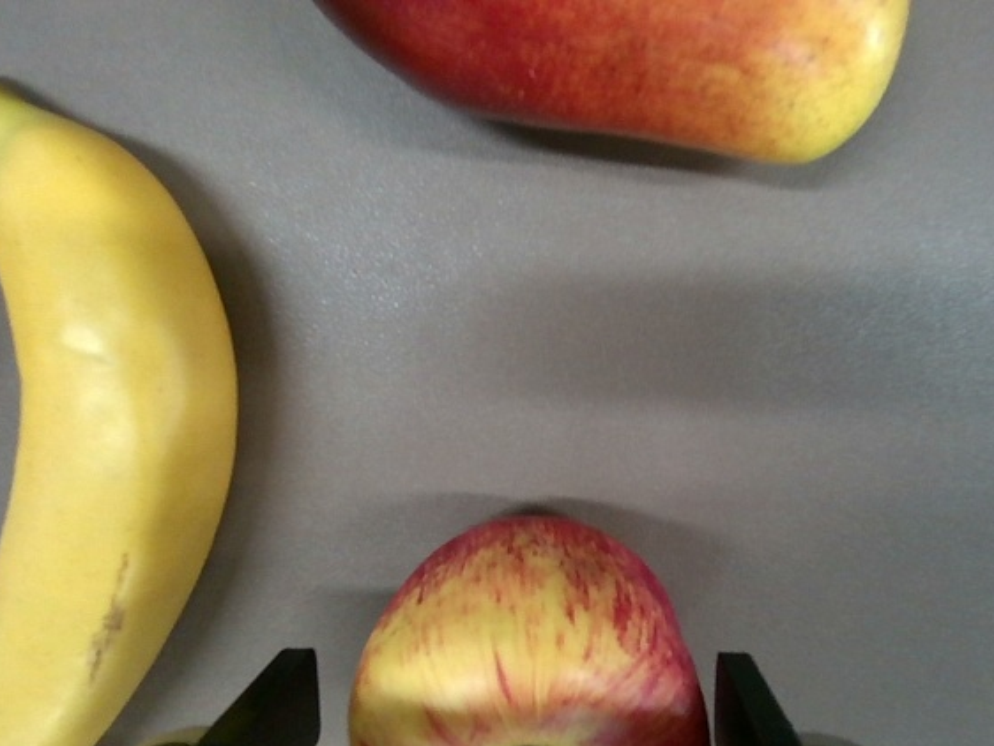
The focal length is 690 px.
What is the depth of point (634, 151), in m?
0.156
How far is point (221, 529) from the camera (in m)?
0.177
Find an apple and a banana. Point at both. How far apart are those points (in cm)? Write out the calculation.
Apple: at (527, 711), depth ≈ 11.2 cm
Banana: at (112, 296), depth ≈ 13.5 cm
Offset in the image plane ≈ 11.1 cm
Depth offset = 13.5 − 11.2 = 2.3 cm
Total distance = √(offset in the image plane² + depth offset²) = √(11.1² + 2.3²) = 11.3 cm
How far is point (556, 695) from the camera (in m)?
0.112
